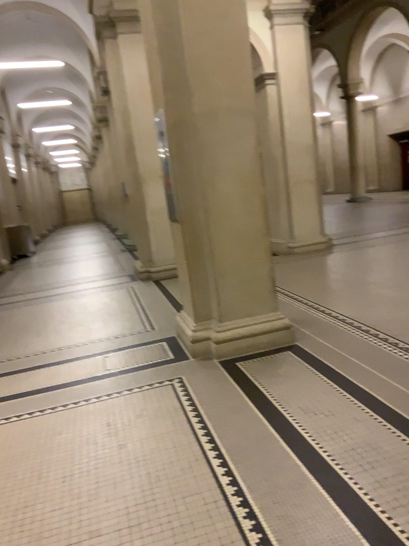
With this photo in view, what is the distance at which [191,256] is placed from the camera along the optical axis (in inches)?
155

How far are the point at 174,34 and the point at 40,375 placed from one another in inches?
119

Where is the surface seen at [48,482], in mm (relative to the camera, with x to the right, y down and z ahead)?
(-817, 1136, 2389)

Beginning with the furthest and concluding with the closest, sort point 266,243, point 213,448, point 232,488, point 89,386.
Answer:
point 266,243, point 89,386, point 213,448, point 232,488

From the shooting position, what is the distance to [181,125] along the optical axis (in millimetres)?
3639

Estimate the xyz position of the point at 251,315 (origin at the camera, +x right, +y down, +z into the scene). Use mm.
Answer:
(412, 418, 3887)

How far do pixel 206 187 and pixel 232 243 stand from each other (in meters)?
0.50

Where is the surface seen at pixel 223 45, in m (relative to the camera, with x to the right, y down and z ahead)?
(0.16, -1.72, 3.51)

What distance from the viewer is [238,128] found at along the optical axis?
365cm

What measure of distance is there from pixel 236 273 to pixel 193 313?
56 cm

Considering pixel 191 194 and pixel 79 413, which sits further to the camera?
pixel 191 194

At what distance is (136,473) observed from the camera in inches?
92.5

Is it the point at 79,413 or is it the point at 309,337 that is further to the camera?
the point at 309,337

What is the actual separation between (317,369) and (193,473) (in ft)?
4.61

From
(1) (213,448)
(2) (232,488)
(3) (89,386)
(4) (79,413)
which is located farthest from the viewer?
(3) (89,386)

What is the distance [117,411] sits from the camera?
3.07 m

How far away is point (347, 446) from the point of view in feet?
7.67

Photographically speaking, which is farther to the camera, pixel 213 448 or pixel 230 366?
pixel 230 366

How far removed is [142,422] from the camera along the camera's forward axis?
288cm

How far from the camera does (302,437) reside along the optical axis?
247 cm

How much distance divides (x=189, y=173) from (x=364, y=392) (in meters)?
2.10

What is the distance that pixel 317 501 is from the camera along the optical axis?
1.98 m

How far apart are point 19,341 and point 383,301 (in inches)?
154
